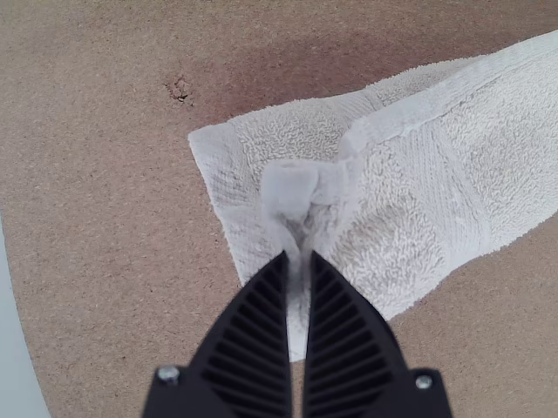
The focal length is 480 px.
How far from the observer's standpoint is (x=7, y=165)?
22.2cm

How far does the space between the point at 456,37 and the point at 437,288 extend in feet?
0.488

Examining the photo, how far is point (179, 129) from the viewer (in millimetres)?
235

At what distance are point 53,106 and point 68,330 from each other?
122 mm

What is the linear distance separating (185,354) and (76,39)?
0.187 meters

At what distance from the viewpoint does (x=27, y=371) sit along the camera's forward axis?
0.213 meters

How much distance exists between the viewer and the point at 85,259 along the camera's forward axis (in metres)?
0.224

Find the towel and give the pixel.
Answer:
(410,210)

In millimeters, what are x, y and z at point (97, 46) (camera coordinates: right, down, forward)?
(-115, -97, 233)

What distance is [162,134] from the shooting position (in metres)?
0.234

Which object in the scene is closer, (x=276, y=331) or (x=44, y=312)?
(x=276, y=331)

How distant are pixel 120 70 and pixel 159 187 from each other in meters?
0.070

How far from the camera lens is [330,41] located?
0.812 ft

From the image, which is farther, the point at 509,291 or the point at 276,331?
the point at 509,291

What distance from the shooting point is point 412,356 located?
24.3 centimetres

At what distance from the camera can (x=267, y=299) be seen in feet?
0.352

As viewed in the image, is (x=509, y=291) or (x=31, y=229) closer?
(x=31, y=229)

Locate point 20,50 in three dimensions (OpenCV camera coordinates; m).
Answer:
(-0.171, -0.102, 0.227)
